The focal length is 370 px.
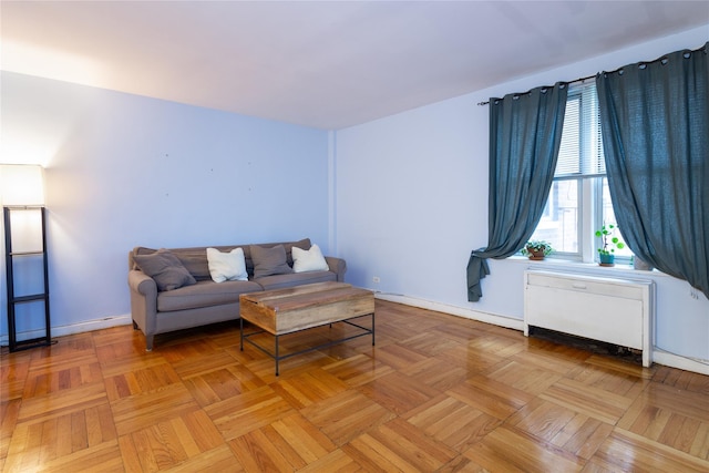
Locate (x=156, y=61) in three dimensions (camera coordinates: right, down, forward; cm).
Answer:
(-162, -143, 300)

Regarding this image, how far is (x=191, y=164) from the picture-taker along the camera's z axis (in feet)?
13.9

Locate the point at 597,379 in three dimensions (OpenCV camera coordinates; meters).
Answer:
(1.67, 0.98, 2.51)

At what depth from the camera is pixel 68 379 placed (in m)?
2.56

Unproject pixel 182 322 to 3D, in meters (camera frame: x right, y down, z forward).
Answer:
(-1.54, 0.77, 3.27)

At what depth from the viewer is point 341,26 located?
2.49 meters

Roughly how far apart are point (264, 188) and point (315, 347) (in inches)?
99.8

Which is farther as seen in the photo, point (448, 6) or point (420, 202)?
point (420, 202)

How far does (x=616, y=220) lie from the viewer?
288 cm

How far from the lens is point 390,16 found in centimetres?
238

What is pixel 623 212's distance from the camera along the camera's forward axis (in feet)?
9.30

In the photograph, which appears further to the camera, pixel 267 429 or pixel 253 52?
pixel 253 52

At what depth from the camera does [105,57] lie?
9.53 feet

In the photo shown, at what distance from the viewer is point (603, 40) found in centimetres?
275

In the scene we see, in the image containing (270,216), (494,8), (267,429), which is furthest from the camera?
(270,216)

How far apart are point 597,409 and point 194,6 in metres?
3.38

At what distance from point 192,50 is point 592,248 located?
12.1ft

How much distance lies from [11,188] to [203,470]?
2.93m

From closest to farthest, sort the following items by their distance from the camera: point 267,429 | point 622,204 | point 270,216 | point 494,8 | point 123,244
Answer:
point 267,429 → point 494,8 → point 622,204 → point 123,244 → point 270,216

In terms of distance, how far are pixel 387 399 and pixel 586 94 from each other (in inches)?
117

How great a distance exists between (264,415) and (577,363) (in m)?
2.31

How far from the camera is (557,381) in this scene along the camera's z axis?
248 centimetres

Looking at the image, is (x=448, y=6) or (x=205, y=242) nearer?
(x=448, y=6)
